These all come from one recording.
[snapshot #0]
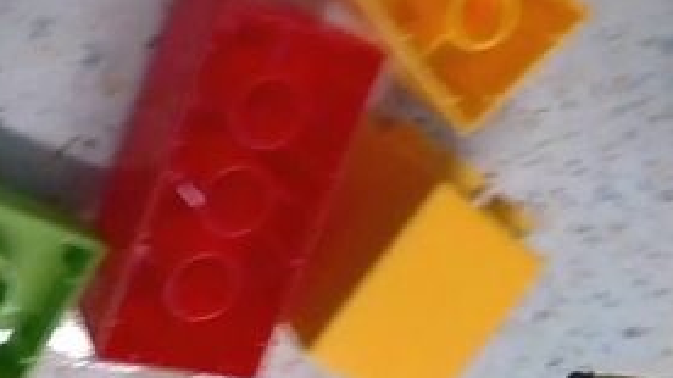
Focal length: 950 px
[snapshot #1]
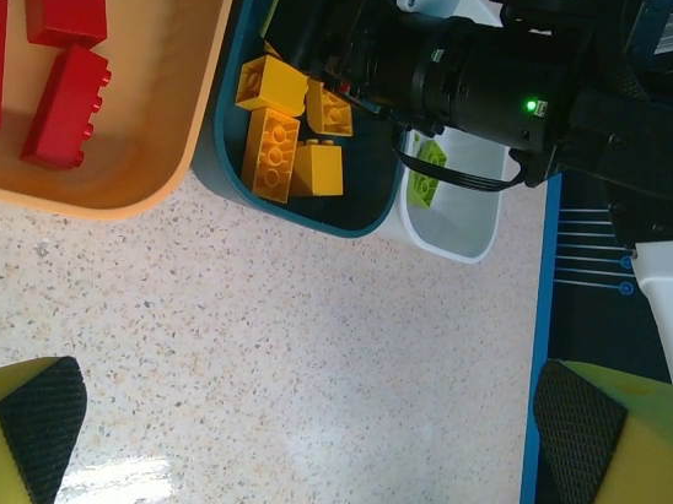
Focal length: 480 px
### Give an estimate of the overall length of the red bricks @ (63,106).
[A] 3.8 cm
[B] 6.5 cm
B

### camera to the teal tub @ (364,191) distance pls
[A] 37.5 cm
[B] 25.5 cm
A

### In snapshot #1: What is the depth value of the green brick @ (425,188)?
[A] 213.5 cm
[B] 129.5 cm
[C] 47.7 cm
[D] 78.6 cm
C

